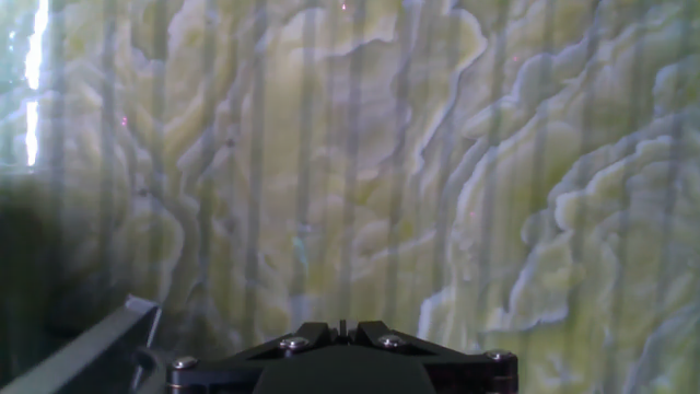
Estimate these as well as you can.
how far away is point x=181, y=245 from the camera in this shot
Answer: 16 inches
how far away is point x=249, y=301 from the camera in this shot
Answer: 17 inches
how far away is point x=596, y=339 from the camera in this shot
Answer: 17 inches
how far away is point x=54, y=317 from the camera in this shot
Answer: 16 inches
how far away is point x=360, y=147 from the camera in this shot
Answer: 16 inches
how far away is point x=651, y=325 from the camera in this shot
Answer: 17 inches
